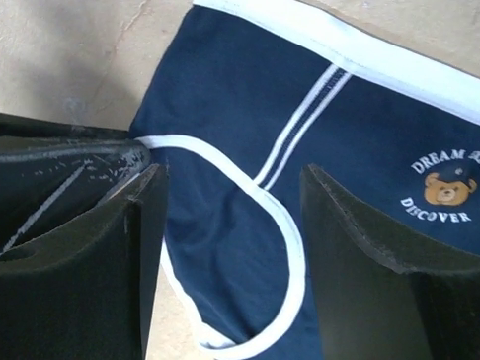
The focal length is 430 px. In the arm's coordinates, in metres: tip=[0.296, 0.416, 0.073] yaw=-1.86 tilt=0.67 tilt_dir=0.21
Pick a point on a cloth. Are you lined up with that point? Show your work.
Cloth: pixel (283, 92)
Spot straight below the gripper: (275, 128)
Gap right in the picture ≈ 0.003 m
Gap up in the picture ≈ 0.017 m
Picture right, in the arm's axes = (cos(yaw), sin(yaw)) = (cos(-1.86), sin(-1.86)) = (-0.285, -0.958)
Picture up, in the arm's axes = (-sin(yaw), cos(yaw)) = (0.958, -0.285)
Move = gap right × picture right + gap up × picture up = 0.003 × (-0.285, -0.958) + 0.017 × (0.958, -0.285) = (0.015, -0.008) m
Goal = tip + move = (0.296, 0.416) + (0.015, -0.008) = (0.311, 0.408) m
Length of the move = √(0.015² + (-0.008)²) = 0.017 m
Lined up (within 0.02 m)? 0.017 < 0.02, so yes
